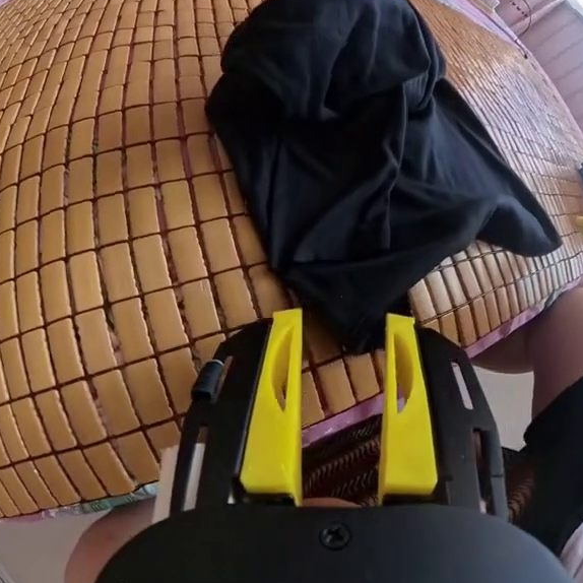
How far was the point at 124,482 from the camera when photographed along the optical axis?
166 millimetres

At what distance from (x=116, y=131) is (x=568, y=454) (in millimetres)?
677

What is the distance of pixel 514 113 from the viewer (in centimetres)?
46.0

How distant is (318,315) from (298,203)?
0.320 ft

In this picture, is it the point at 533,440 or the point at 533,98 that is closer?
the point at 533,440

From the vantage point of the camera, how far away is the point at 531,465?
292 mm

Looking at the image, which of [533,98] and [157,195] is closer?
[157,195]

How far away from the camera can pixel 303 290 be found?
0.227m

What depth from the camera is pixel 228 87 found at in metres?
0.222

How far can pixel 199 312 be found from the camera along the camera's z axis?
0.691ft

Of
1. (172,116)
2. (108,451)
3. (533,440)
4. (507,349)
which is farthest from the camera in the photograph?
(507,349)

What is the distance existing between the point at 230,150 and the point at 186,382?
197 millimetres

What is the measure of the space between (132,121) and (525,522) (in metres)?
0.685

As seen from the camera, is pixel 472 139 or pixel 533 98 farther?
pixel 533 98

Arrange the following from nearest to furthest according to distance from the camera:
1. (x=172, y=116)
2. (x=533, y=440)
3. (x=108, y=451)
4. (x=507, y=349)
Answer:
1. (x=108, y=451)
2. (x=172, y=116)
3. (x=533, y=440)
4. (x=507, y=349)

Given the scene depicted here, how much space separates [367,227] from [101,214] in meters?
0.224

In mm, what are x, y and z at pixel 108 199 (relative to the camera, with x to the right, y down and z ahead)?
(-155, -76, 209)

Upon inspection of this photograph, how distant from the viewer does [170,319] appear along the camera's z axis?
0.670ft

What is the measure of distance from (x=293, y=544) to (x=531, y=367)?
24.97 inches

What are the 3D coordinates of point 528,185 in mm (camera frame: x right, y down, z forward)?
(427, -210, 388)

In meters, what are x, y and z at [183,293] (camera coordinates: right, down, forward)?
(-0.082, 0.000, 0.211)

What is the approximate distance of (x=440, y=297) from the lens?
266 millimetres

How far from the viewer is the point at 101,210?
0.675 feet
